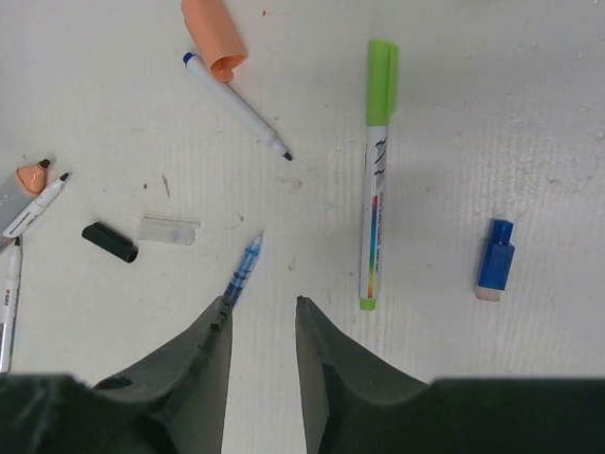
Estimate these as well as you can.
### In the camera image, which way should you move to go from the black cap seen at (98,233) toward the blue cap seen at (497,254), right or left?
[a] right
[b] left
[a]

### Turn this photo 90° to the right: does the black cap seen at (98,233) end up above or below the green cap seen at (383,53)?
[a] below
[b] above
[b]

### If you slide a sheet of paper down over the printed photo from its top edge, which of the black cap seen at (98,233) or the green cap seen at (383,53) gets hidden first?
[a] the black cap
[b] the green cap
[b]

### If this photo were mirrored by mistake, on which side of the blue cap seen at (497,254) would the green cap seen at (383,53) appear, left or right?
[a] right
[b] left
[a]

